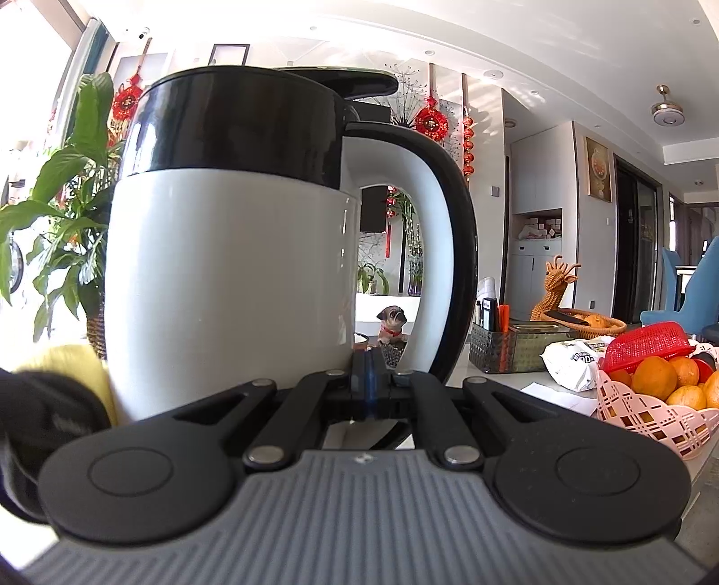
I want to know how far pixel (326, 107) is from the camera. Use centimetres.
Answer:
11.1 centimetres
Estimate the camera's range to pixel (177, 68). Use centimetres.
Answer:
192.9 centimetres
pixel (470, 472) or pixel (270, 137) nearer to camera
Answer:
pixel (470, 472)
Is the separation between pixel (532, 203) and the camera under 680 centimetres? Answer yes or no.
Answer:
yes
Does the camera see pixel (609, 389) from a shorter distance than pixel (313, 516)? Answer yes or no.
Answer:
no
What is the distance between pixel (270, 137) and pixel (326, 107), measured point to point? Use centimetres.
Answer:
2.7 centimetres
